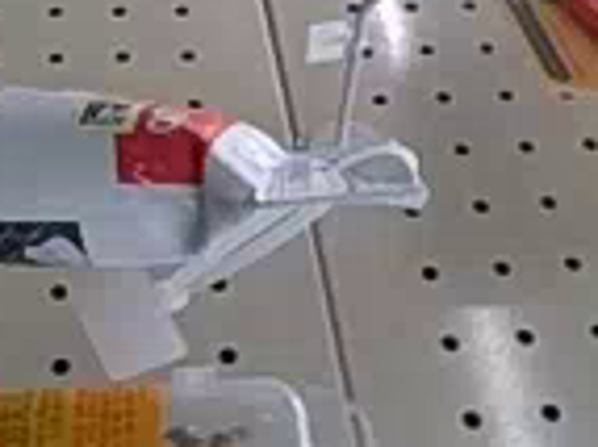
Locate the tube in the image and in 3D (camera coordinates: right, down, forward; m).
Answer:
[14, 173], at (-0.034, -0.006, 0.106)

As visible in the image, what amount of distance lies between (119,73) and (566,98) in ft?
0.657

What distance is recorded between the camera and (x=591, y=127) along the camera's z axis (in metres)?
0.410

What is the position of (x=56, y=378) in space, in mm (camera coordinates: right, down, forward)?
(-83, 52, 305)

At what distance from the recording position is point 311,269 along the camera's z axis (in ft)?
1.136

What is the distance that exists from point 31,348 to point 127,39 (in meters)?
0.155

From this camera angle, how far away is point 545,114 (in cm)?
41.1

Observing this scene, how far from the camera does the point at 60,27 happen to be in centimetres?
39.6

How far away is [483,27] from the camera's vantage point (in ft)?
1.437

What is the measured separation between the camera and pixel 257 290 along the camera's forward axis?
33.7 centimetres

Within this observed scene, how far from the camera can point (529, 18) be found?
0.348 meters

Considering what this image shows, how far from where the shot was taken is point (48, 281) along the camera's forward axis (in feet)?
1.066

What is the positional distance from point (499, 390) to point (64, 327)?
154mm

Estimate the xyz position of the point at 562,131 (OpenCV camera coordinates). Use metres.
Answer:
(0.113, -0.041, 0.406)

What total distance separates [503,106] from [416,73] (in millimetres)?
41

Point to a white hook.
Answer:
[353,77]
